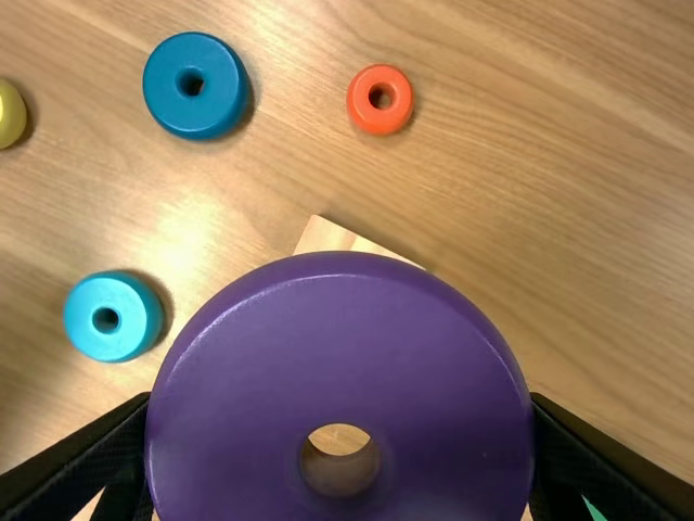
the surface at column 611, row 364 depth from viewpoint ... 29.8 cm
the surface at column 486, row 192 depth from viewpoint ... 28.9 cm
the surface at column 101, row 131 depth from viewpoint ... 28.6 cm
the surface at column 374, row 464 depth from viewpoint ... 8.2 cm
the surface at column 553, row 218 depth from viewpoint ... 29.0 cm
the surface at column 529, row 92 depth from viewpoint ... 28.3 cm
